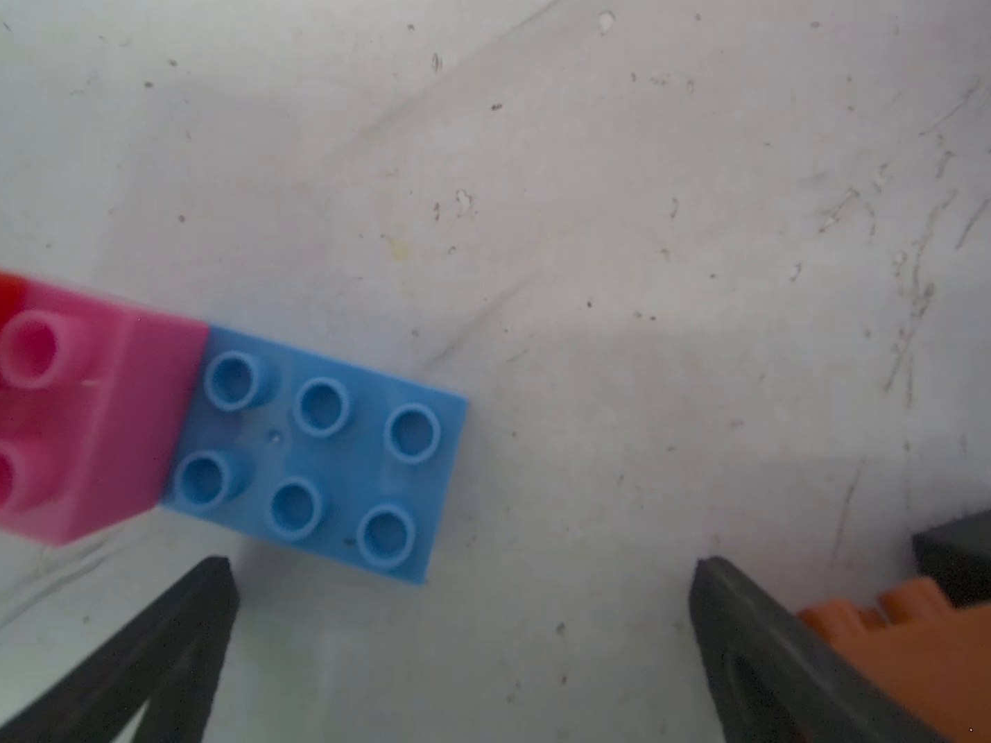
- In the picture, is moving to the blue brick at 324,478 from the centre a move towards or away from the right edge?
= away from
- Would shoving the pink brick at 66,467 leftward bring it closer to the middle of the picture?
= no
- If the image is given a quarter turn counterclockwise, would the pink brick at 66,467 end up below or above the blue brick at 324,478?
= below
